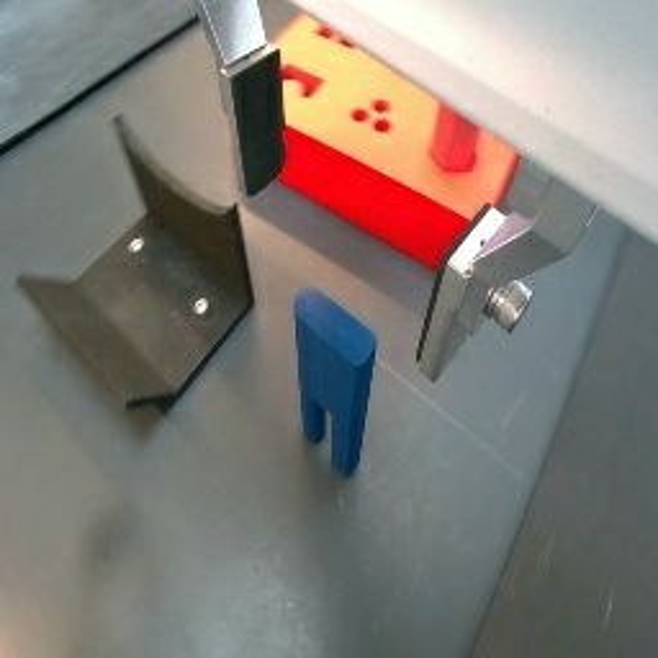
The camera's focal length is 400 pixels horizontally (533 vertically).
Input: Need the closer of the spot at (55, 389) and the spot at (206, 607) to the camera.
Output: Comparing the spot at (55, 389) with the spot at (206, 607), the nearer to the camera is the spot at (206, 607).
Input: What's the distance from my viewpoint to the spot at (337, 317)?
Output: In camera coordinates, the spot at (337, 317) has a depth of 0.174 m.
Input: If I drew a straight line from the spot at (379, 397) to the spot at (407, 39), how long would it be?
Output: The direct distance between the spot at (379, 397) and the spot at (407, 39) works out to 0.206 m.
